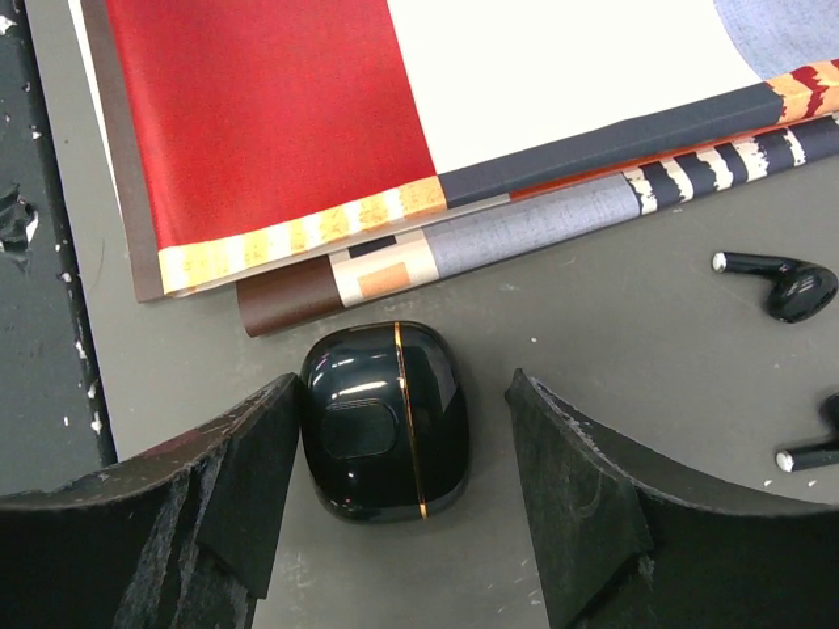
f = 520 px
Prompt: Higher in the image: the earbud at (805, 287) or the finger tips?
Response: The earbud at (805, 287)

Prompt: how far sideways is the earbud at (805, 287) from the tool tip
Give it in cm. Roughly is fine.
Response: Right 11 centimeters

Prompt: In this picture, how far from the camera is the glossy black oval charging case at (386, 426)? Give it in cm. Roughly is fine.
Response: 13 centimeters

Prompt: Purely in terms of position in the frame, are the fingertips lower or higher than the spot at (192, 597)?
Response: Higher

